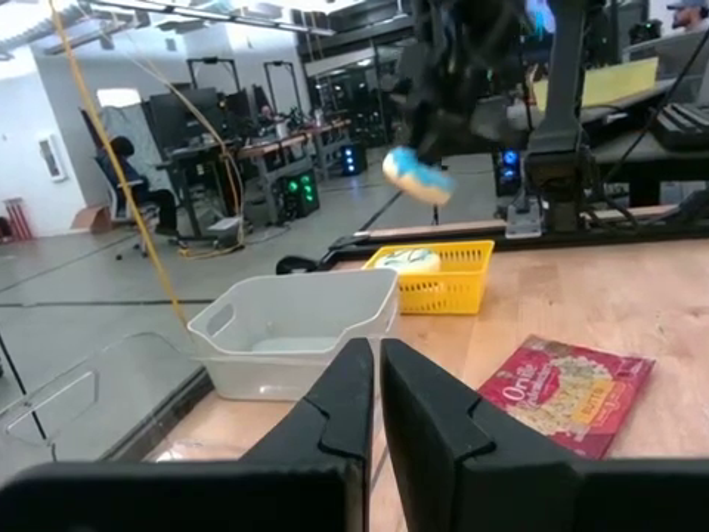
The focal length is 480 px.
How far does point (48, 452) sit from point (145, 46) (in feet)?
18.717

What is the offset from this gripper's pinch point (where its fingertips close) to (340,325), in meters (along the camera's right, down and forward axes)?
(-0.020, 0.047, 0.426)

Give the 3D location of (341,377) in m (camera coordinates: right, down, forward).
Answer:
(-0.002, 0.019, 0.083)

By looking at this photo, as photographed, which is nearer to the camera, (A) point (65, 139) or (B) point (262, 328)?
(B) point (262, 328)

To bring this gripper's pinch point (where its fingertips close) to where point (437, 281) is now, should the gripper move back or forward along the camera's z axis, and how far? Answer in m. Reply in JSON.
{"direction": "forward", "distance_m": 0.414}

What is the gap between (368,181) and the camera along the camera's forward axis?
18.529ft

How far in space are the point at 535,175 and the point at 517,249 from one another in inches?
4.24

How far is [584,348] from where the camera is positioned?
43.7 centimetres

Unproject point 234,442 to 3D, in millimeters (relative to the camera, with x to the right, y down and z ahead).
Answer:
(-103, 151, 400)

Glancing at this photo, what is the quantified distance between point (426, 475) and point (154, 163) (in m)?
4.749

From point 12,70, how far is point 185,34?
1.929m

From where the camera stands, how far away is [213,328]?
1.601 feet

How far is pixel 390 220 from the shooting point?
398.3 cm

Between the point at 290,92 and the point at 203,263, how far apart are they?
2499mm

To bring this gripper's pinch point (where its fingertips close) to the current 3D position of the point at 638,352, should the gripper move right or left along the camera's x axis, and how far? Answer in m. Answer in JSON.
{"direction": "right", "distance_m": 0.244}

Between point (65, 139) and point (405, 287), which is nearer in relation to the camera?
point (405, 287)

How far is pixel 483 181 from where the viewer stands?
4.301 m

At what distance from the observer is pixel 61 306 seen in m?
3.484

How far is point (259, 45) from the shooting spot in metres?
5.250

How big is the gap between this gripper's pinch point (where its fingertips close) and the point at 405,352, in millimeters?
15

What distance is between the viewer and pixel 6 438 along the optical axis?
0.937 feet

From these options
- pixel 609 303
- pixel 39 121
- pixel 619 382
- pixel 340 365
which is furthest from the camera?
pixel 39 121

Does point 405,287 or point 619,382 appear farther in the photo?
point 405,287

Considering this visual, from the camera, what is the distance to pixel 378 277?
0.508 meters

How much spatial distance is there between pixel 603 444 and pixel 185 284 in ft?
11.250

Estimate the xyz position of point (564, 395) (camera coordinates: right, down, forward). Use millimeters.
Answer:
(162, 100, 377)

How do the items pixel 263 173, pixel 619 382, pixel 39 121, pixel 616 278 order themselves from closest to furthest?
pixel 619 382 < pixel 616 278 < pixel 263 173 < pixel 39 121
